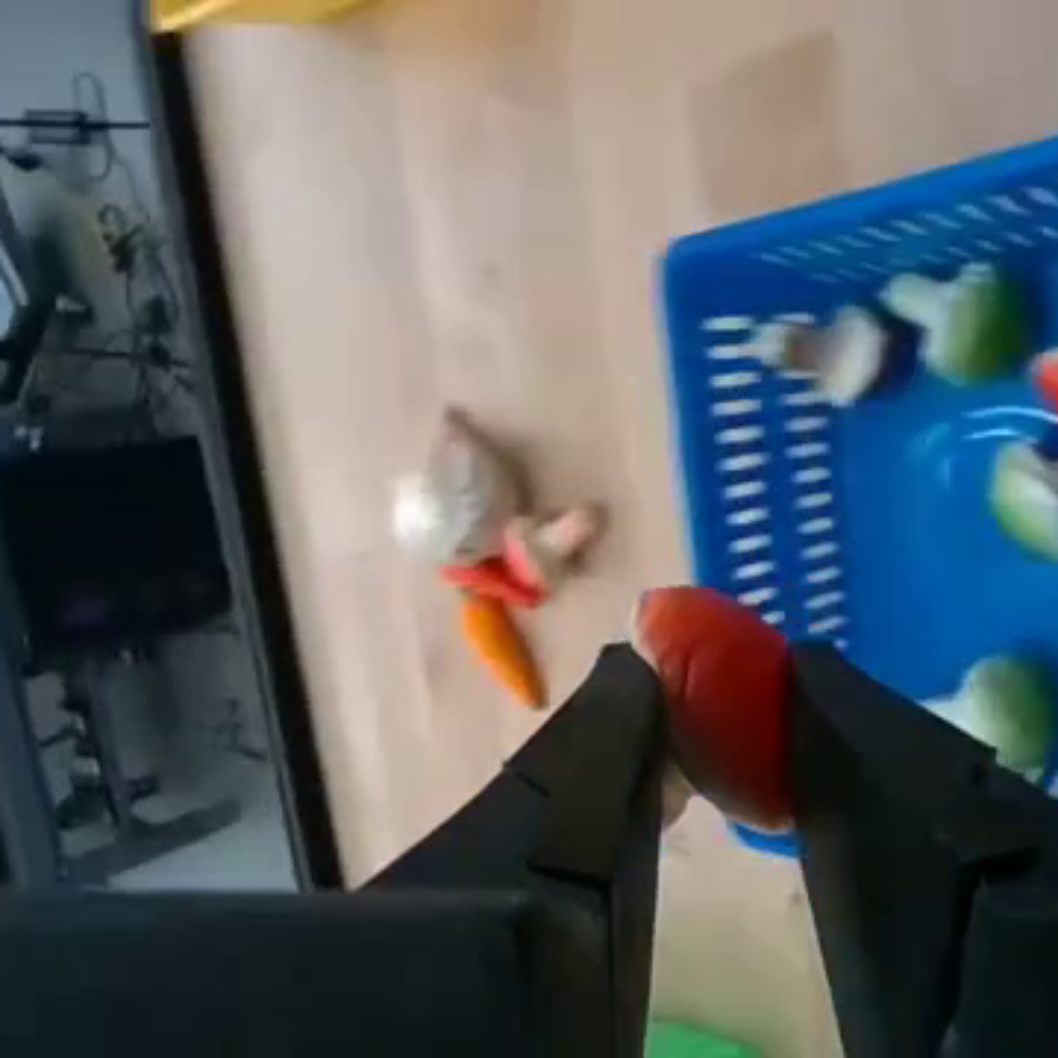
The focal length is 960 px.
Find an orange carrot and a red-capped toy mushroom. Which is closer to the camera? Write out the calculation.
Orange carrot: at (492, 633), depth ≈ 37.3 cm
Red-capped toy mushroom: at (709, 645), depth ≈ 9.9 cm
Compare the depths: 9.9 < 37.3
Closer: red-capped toy mushroom
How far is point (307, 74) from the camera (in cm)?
40.3
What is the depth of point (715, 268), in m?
0.226
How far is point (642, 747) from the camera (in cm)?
7.9
